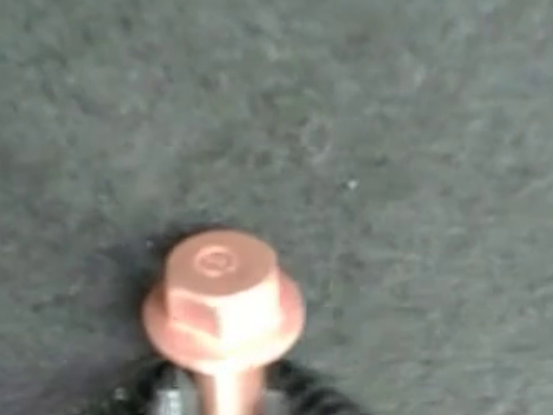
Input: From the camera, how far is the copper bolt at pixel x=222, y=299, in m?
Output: 0.099 m
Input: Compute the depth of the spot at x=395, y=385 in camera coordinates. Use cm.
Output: 11.8 cm
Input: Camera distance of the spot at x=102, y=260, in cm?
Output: 11.3 cm
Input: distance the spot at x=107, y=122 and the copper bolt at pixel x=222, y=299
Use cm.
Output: 2.9 cm
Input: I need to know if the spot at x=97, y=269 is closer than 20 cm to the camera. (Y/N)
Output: Y
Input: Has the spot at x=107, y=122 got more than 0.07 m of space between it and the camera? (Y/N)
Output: Y
